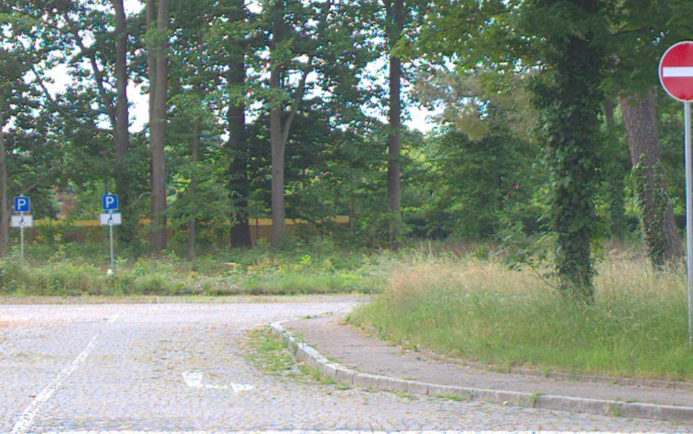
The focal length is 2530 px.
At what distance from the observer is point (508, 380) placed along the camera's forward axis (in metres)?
26.0

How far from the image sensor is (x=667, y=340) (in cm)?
2572

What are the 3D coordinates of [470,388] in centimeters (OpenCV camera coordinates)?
(125, 171, 2547)

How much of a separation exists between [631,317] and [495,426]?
7.69m

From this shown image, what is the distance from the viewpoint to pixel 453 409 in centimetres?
2273

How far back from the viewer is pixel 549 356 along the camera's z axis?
2729 centimetres

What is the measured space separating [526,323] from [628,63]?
3.49m

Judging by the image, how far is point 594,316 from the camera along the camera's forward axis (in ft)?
91.7

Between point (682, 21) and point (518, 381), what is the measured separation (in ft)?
19.4

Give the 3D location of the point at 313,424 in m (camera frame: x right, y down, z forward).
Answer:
(-0.27, 1.68, 20.72)

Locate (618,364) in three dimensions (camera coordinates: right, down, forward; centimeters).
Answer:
(276, 149, 2580)

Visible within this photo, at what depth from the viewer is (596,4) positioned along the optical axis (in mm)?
29810

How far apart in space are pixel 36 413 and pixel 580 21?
32.0 feet

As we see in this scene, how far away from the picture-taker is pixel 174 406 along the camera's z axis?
22.7 metres

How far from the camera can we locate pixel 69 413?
2172cm

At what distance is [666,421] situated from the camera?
22.0 m
